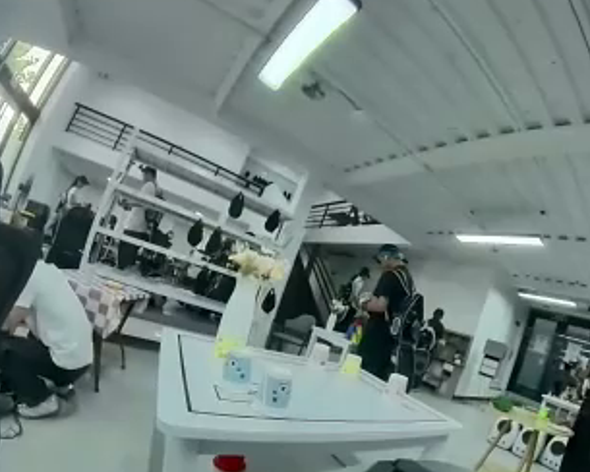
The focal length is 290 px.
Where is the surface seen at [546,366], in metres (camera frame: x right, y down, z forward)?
(4.671, 2.273, 3.758)

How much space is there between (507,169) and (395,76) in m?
1.451

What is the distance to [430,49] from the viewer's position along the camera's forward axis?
6.152ft

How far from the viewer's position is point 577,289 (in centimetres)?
370.8

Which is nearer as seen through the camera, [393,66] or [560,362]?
[393,66]

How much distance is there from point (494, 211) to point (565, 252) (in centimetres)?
131.8

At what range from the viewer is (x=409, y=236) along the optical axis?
16.366 ft

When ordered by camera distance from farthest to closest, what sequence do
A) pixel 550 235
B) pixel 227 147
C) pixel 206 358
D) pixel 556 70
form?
pixel 227 147 > pixel 550 235 > pixel 556 70 > pixel 206 358

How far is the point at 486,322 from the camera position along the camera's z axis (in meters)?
4.367

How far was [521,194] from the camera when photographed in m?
2.723

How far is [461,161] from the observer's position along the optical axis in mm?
2561

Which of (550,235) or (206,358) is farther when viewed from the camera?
(550,235)

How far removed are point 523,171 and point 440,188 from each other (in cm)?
120.6

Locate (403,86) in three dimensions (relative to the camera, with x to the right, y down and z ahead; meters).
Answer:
(0.824, -1.310, 2.357)

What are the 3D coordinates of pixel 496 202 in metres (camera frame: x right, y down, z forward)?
(2.433, -0.558, 3.160)

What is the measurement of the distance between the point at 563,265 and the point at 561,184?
2.344 meters

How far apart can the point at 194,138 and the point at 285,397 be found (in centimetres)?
878.6

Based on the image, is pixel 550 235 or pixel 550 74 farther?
pixel 550 235

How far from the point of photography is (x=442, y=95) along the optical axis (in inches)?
87.19

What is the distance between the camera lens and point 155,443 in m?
0.756

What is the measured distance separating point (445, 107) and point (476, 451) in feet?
11.280

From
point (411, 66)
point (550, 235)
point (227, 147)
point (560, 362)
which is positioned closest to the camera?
point (411, 66)

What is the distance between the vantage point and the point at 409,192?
4066 millimetres
